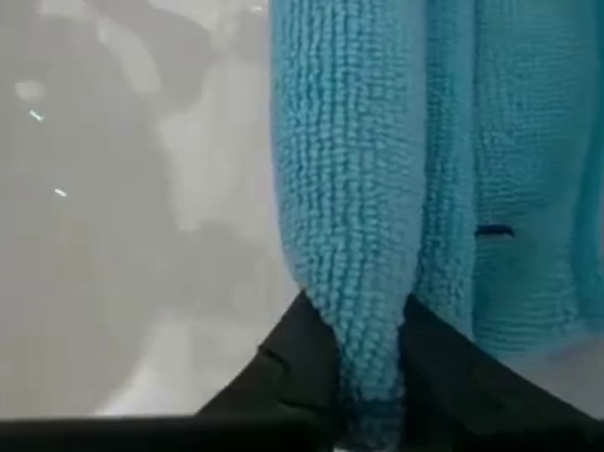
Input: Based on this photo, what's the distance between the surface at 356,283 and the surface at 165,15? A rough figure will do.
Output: Around 176 millimeters.
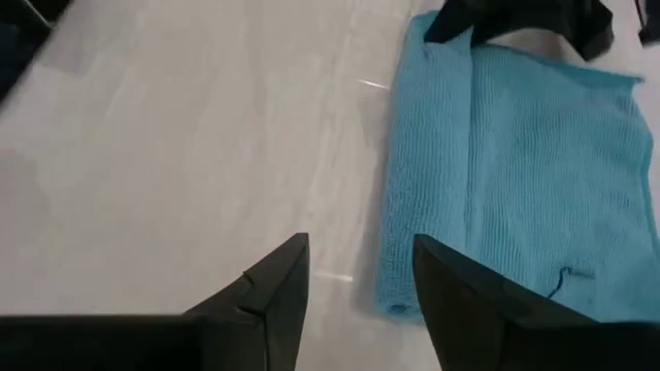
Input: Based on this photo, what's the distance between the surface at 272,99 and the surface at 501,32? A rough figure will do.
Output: Around 174 millimeters.
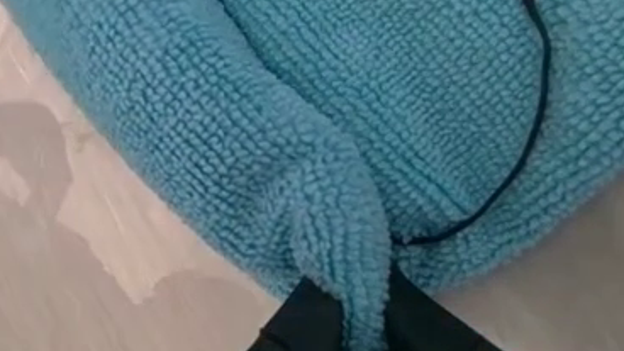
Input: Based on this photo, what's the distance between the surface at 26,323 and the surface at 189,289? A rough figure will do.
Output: Around 85 millimeters.
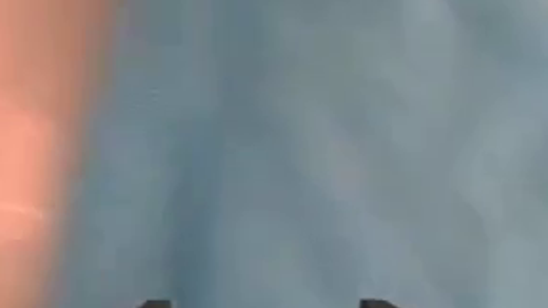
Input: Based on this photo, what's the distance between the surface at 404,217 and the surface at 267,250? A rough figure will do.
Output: Around 57 millimeters.
